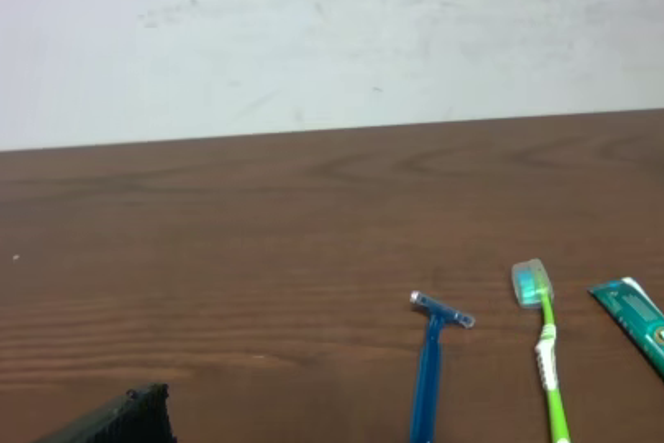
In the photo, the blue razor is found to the right of the gripper.
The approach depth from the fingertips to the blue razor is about 22 cm.
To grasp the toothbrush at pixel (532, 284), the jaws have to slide right.
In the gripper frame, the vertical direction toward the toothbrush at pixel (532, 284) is down.
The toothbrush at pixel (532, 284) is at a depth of 36 cm.
